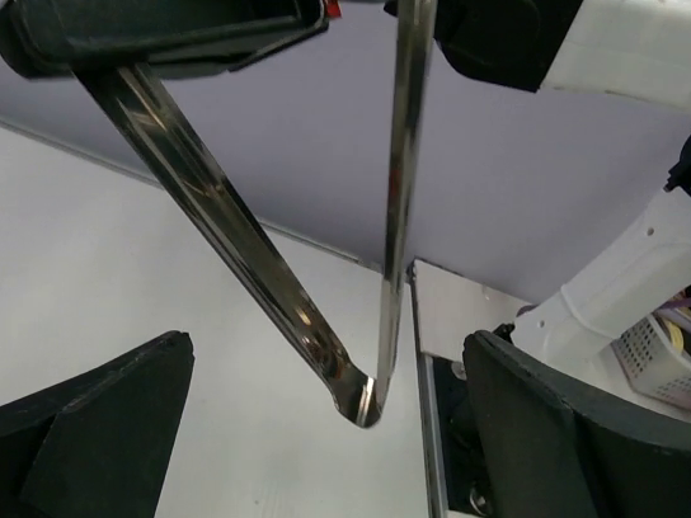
Query: does point <47, 97> sit closer to the lens than point <520, 373> does
Answer in JSON.
Result: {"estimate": false}
Query: Let me check the distance from point <520, 373> to point <47, 97>. Answer in centimeters. Answer in JSON.
Result: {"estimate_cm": 71.1}
Query: Can you tell me which is farther away, point <229, 65> or point <320, 494>? Answer in JSON.
Result: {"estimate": "point <320, 494>"}
Query: Which is at less depth: point <581, 344> or point <275, 158>? Answer in JSON.
Result: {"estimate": "point <581, 344>"}
Query: Does point <526, 480> sit beyond the 13 cm mark from the camera? Answer in JSON.
Result: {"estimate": false}
Query: Please determine how far apart point <581, 344> and point <526, 480> are. Answer in centimeters. Answer in JSON.
Result: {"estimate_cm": 36.9}
